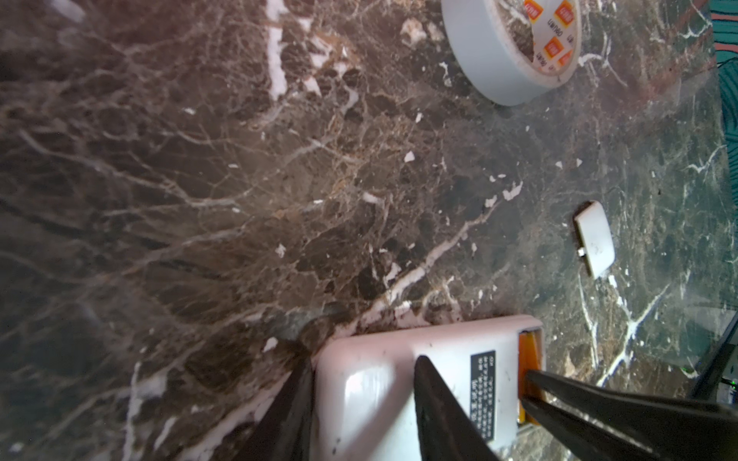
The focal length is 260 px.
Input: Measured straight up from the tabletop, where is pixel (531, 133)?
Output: It's 0.0 cm up.
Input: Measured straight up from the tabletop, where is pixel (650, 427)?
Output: Its height is 6.1 cm.
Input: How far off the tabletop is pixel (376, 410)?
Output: It's 1.9 cm up.
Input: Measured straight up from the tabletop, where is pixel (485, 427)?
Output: Its height is 1.8 cm.
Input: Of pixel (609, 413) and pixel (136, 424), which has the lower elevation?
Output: Pixel (136, 424) is lower.
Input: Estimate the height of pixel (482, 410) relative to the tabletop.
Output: Its height is 1.8 cm.
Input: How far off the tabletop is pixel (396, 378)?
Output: Its height is 1.8 cm.
